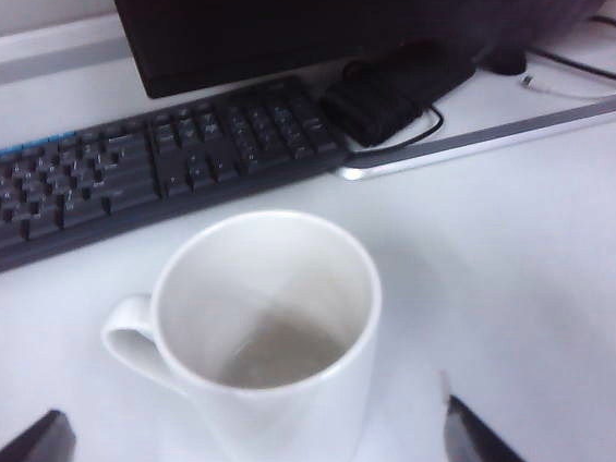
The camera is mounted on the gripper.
I'm trying to figure out how much farther back the keyboard near (108, 171) is than the white cup near (272, 340). Any idea? In centimetres, please.
Answer:
About 12.0 centimetres.
I'm trying to figure out how much farther back the spot at pixel (322, 174) is than the spot at pixel (203, 309). Any idea? In centimetres, please.
Answer:
About 19.7 centimetres.
I'm trying to figure out how much farther back the spot at pixel (157, 214) is than the spot at pixel (503, 416). Any idea? In centimetres, please.
Answer:
About 10.1 centimetres.
I'm trying to figure out how much farther back the spot at pixel (409, 264) is than the spot at pixel (482, 387). Any idea? In centimetres, please.
Answer:
About 6.3 centimetres.
The spot at pixel (61, 383) — depth? In centimetres, please.
Answer:
Roughly 30.0 centimetres from the viewpoint.
Please determine how far apart the keyboard near (108, 171) and the white cup near (272, 340) are. In centimetres, please.
Answer:
It's about 21.4 centimetres.
